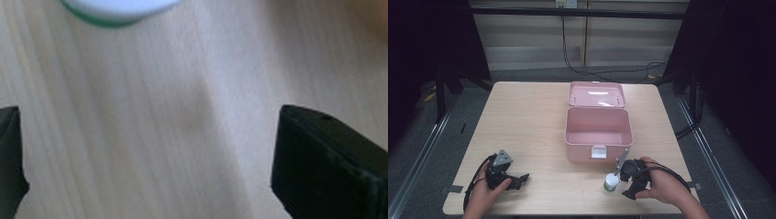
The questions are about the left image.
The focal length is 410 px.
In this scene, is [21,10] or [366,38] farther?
[366,38]

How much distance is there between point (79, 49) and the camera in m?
0.127

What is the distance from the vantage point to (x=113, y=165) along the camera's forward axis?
0.445ft

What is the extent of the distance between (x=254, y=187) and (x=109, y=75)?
6.4 centimetres

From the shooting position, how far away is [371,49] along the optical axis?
5.93 inches

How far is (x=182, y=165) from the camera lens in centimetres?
14.1

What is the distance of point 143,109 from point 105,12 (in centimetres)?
6.5

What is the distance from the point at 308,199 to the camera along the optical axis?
9.2 centimetres

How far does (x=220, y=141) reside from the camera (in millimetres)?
143

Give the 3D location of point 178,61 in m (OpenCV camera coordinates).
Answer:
(-0.005, -0.016, 0.136)

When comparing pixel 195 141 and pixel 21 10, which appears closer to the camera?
pixel 21 10

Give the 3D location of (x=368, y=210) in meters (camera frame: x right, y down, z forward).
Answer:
(0.028, 0.017, 0.074)

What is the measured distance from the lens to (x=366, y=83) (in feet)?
0.499

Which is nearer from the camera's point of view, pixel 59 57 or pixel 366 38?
pixel 59 57

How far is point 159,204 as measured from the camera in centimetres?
14.2

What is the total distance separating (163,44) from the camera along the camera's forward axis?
13.4 cm

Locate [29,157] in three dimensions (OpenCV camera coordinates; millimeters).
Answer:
(-55, 16, 129)

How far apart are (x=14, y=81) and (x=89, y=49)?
2.7cm

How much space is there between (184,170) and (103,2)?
0.082m

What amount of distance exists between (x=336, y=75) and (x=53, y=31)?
9.6cm

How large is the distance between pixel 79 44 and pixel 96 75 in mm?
12
